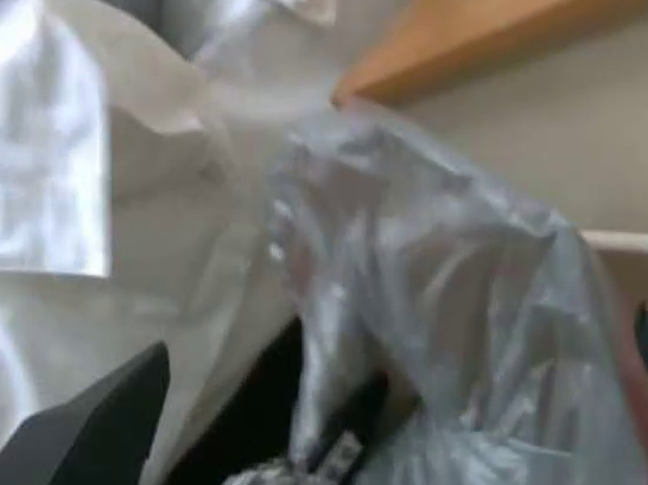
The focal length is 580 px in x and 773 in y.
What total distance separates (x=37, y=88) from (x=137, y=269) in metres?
0.118

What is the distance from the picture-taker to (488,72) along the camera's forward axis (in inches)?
18.55

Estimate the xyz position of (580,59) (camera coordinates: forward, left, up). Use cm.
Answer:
(41.6, -18.9, 10.1)

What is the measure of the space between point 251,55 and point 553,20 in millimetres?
316

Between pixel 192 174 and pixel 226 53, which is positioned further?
pixel 226 53

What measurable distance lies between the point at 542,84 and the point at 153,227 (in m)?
0.317

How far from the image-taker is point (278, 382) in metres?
0.560

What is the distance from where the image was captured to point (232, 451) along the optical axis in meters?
0.521

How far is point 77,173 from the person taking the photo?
1.327 feet

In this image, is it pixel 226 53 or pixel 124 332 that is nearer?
pixel 124 332

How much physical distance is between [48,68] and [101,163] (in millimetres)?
64

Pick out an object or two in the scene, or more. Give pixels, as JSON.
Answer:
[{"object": "bag", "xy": [488, 416]}]

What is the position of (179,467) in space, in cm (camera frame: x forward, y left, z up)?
(47.9, 12.1, -14.2)

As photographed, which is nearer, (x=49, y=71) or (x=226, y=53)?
(x=49, y=71)

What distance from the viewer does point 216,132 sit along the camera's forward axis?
46.0 centimetres

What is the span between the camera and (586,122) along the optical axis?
0.445m

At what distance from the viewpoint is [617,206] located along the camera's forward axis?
474mm

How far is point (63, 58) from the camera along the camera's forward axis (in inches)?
15.81
